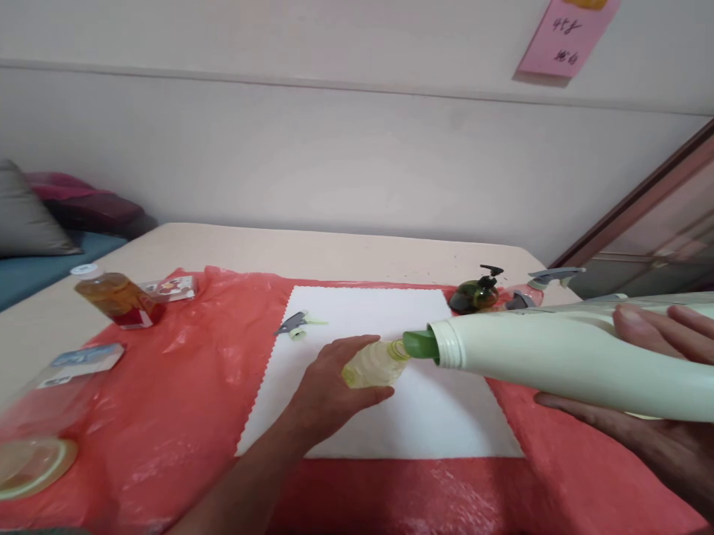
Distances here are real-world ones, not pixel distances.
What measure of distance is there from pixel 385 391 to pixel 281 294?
372 mm

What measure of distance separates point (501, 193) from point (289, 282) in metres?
0.761

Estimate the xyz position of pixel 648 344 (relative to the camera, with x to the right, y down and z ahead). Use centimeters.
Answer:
(16.9, 6.0, 14.3)

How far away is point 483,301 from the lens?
52.0cm

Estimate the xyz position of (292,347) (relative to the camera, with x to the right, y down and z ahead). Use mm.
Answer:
(-120, 198, 429)

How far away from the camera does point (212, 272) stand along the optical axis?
550 mm

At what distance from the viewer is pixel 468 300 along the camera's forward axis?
1.752 ft

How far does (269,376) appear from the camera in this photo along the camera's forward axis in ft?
1.253

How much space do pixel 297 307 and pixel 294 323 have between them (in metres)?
0.059

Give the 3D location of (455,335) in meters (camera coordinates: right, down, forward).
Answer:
(0.087, 0.080, 0.212)

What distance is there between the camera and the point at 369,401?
23.1 cm

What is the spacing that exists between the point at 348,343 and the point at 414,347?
7.2cm

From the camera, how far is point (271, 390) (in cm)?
36.5

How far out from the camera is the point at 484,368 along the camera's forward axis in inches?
7.74

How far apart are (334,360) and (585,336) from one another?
0.206 metres

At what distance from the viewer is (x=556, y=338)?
165mm

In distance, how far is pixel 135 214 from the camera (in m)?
0.710
